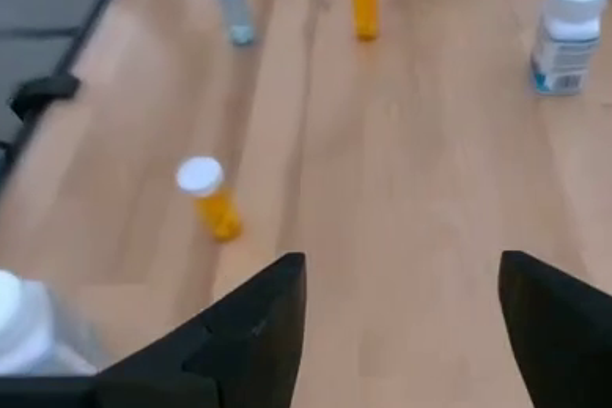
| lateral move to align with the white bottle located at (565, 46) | right: 144 millimetres |
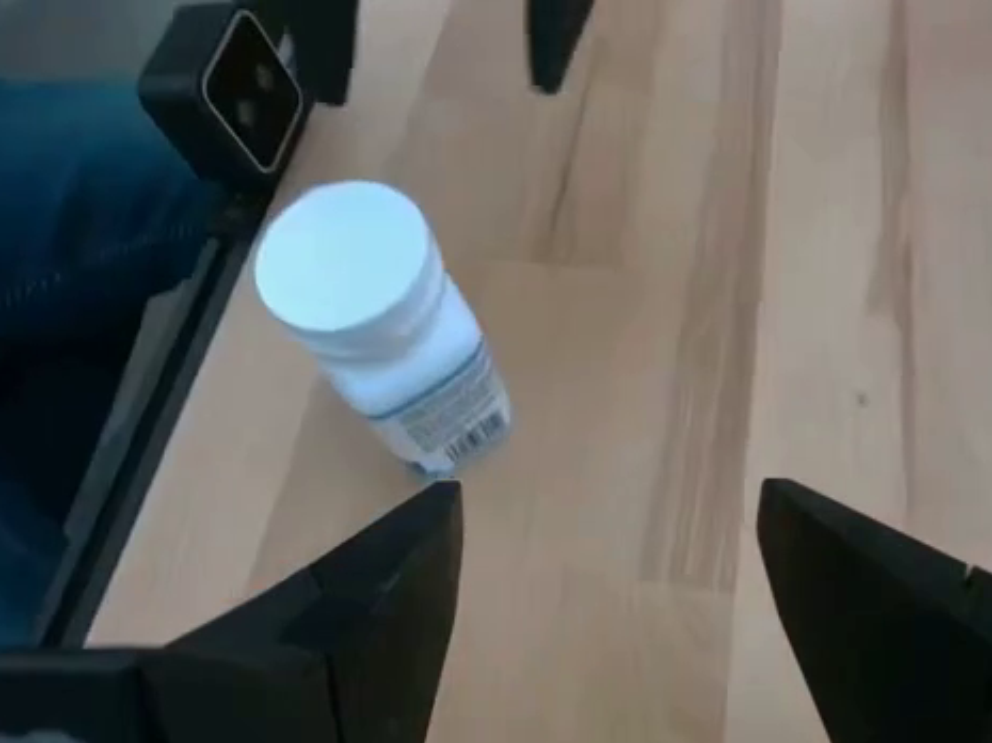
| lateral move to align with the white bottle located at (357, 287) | left: 49 millimetres |
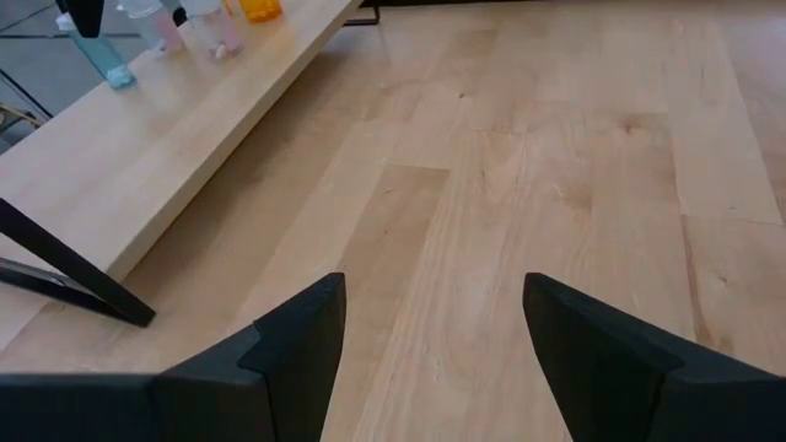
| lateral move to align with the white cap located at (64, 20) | left: 265 millimetres |
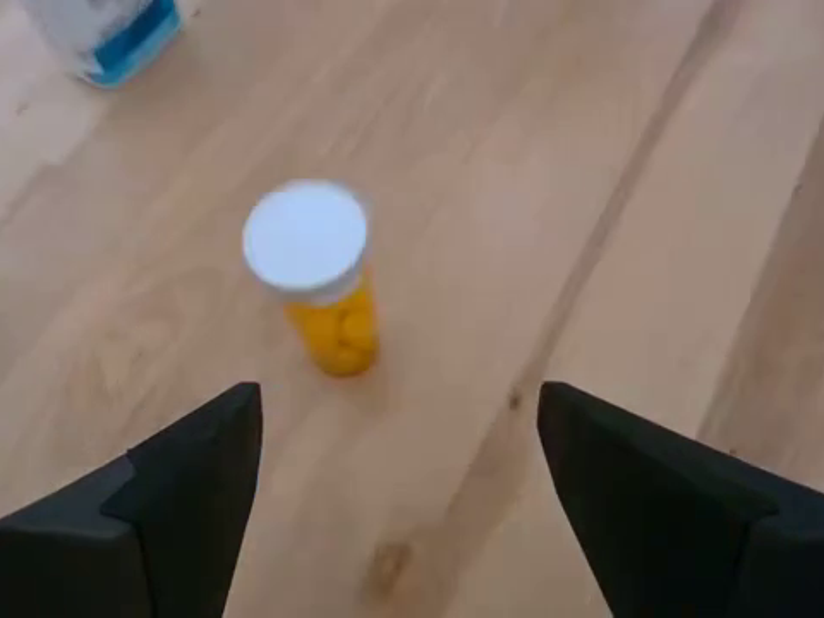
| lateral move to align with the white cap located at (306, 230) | left: 18 millimetres |
